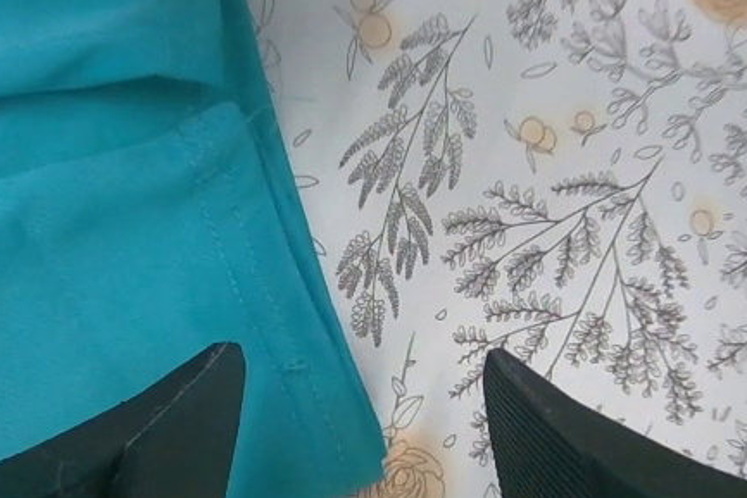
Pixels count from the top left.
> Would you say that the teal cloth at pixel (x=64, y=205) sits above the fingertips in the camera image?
Yes.
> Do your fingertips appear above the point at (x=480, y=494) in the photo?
Yes.
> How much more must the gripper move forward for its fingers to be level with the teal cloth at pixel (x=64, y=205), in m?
Still 0.045 m.
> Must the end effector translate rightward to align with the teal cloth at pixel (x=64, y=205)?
No
